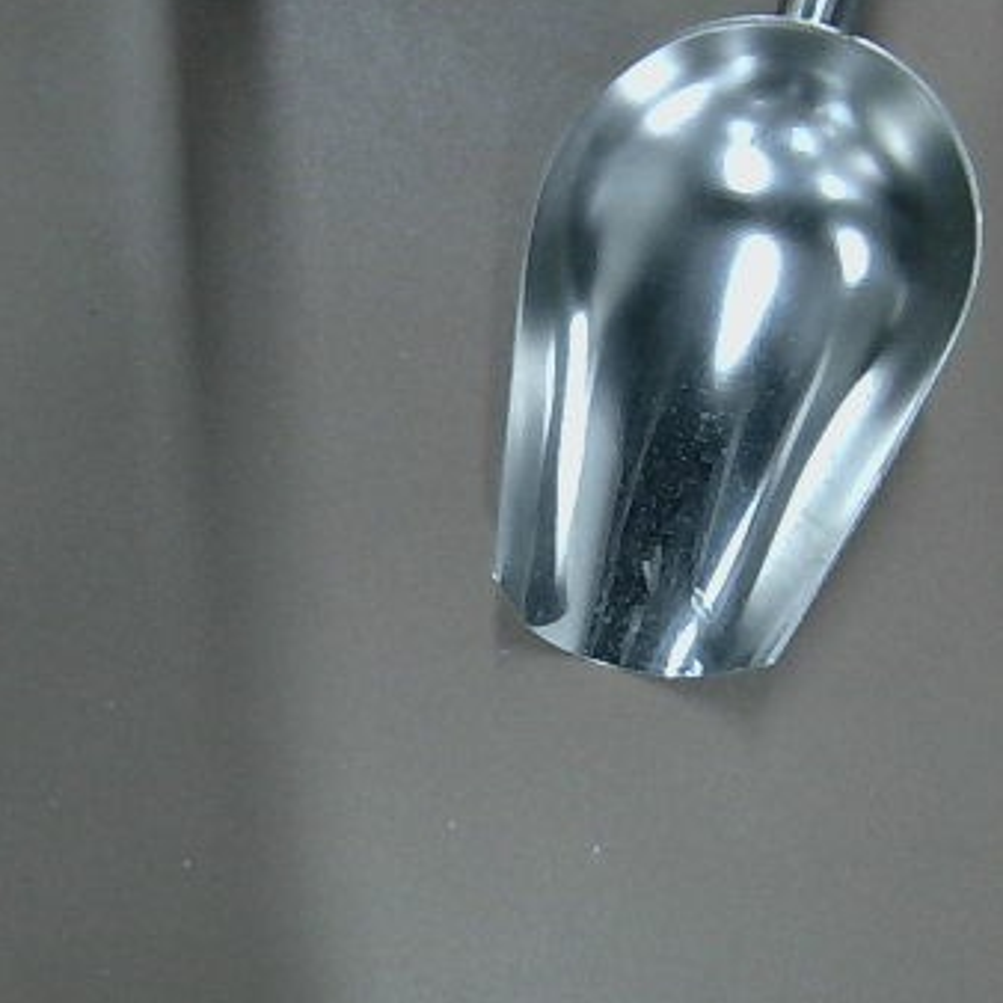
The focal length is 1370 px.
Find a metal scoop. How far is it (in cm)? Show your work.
Location: (752, 268)
Edges: (532, 243), (963, 314)
Size in the image = √((963 - 532)² + (314 - 243)²) = 437 px
Real size ≈ 9.5 cm
Distance from the camera = focal length · real size / size in the image = 1370 · 9.5 / 437 = 29.8 cm
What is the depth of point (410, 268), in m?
0.337
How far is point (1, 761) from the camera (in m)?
0.339
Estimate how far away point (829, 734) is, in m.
0.337
